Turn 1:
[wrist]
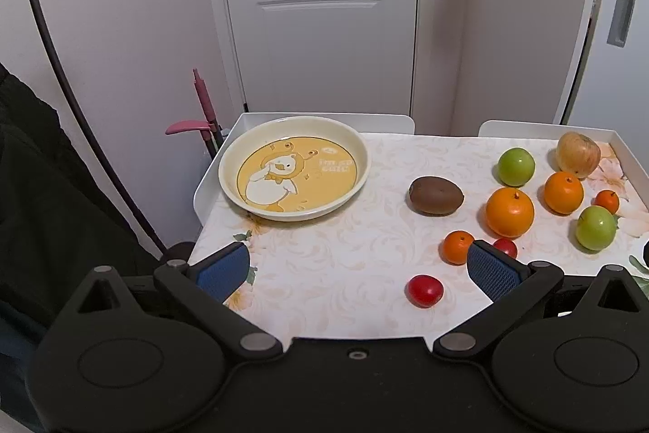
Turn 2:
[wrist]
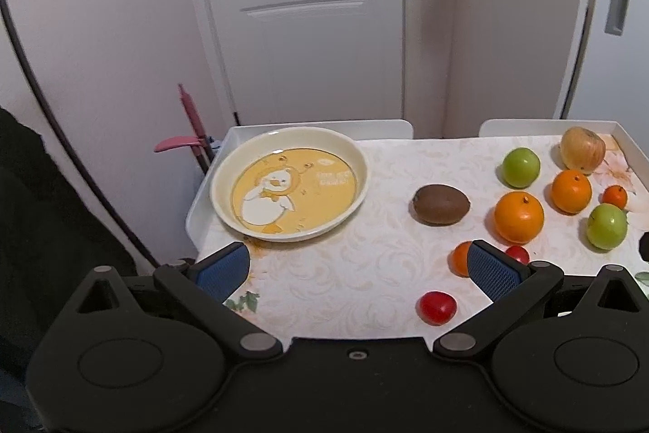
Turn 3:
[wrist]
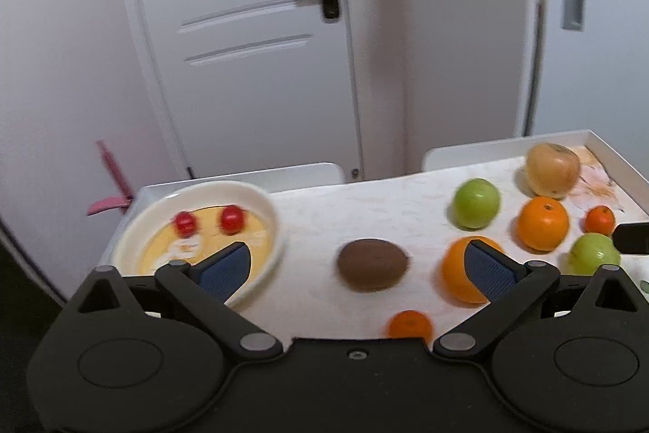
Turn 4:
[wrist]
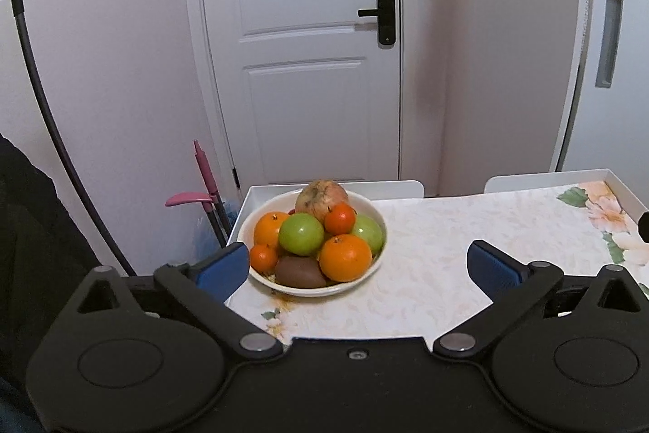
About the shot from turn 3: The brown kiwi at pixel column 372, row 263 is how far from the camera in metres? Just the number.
0.283
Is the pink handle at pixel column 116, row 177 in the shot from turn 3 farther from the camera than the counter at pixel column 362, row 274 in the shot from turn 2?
yes
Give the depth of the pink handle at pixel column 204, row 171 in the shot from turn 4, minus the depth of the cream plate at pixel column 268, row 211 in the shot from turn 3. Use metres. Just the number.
0.234
